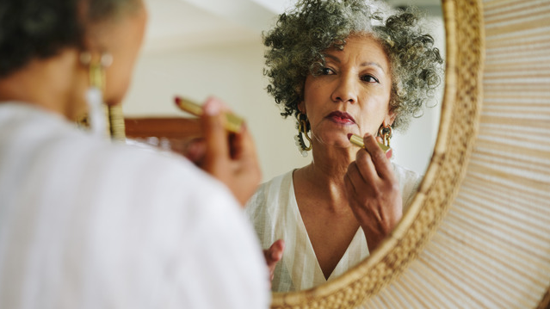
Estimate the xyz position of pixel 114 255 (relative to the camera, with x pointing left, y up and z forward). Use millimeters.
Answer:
(89, -56, 316)

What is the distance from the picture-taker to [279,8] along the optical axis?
59cm

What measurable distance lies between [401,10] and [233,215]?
0.33m

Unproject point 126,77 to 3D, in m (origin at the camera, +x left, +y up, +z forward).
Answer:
(0.11, 0.06, 0.42)

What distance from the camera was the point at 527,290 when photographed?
579mm

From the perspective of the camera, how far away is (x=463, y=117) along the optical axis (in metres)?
0.56

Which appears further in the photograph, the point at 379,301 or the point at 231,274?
the point at 379,301

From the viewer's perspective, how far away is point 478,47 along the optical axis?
1.84 ft

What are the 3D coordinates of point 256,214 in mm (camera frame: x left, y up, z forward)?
(20, -63, 601)

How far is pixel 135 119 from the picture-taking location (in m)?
0.58

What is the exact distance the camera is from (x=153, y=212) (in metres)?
0.32

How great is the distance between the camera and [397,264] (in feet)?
1.90

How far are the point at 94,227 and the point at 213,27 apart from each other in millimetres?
310

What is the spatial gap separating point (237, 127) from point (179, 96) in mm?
99

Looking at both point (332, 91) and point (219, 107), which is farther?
point (332, 91)

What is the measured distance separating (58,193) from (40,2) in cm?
12

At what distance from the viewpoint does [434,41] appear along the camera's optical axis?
567 millimetres

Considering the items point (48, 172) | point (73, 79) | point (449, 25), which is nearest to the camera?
point (48, 172)

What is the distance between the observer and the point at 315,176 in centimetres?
59

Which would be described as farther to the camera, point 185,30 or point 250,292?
point 185,30

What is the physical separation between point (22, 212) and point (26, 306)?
5cm

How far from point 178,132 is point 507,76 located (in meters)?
0.32

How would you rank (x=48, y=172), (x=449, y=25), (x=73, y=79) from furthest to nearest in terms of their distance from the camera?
(x=449, y=25), (x=73, y=79), (x=48, y=172)
